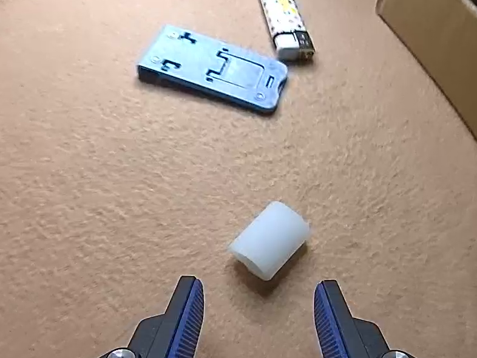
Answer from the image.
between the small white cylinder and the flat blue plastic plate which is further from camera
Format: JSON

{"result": "flat blue plastic plate"}

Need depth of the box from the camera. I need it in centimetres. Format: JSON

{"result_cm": 20.1}

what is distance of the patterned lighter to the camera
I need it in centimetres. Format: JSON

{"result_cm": 21.9}

